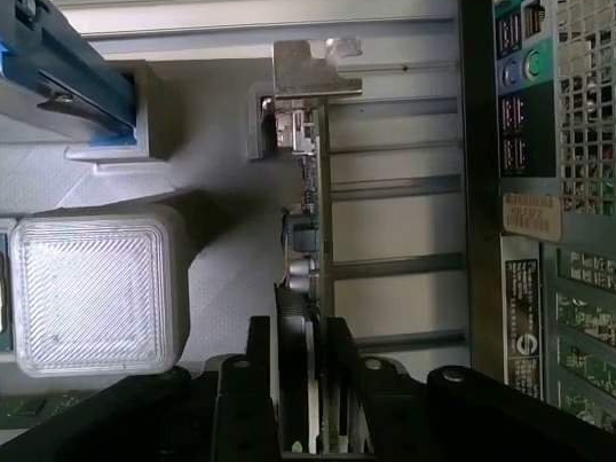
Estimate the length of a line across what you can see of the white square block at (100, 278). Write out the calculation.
Real size ≈ 2.8 cm
Edge pixels: (99, 209), (103, 374)
Size in the image = √((103 − 99)² + (374 − 209)²) = 165 px
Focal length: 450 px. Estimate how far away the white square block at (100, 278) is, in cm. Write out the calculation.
Distance = focal length × real size ÷ size in the image = 450 × 2.8 ÷ 165 = 7.6 cm
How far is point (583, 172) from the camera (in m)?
0.16
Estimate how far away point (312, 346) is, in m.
0.13
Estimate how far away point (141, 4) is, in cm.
21.9
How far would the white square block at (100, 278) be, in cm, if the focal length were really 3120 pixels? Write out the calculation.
Distance = focal length × real size ÷ size in the image = 3120 × 2.8 ÷ 165 = 52.9 cm
